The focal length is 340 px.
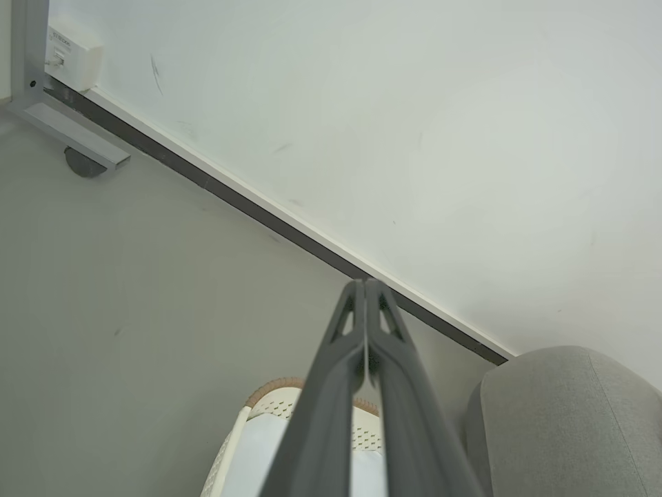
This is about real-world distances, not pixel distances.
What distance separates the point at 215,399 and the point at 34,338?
24.5 cm

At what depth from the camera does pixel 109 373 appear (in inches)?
18.11

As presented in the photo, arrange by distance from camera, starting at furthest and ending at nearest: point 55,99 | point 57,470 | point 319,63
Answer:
point 55,99 → point 319,63 → point 57,470

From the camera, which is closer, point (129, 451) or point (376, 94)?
point (129, 451)

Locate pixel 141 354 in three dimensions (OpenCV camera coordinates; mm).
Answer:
(-274, 154, 495)

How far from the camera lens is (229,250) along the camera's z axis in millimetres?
709

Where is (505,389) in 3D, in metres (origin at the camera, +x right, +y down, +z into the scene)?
(0.337, 0.274, 0.610)

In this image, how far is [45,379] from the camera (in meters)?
0.420

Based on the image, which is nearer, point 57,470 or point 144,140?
point 57,470

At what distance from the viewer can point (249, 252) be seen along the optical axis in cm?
73.2

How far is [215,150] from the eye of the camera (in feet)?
2.381

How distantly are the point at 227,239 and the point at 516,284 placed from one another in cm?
67.0

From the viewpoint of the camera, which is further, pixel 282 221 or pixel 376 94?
pixel 282 221

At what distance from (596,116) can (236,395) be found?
0.757 m

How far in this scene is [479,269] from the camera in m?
0.763

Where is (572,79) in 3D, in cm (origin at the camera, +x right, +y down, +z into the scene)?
(39.3, -27.7, 51.8)

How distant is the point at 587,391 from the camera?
0.493 metres

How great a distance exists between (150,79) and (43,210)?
1.001 ft

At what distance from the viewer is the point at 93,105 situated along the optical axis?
27.46 inches

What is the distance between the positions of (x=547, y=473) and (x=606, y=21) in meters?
0.689

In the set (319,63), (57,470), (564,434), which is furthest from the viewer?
(319,63)

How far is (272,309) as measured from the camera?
667mm

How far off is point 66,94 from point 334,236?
0.602 metres
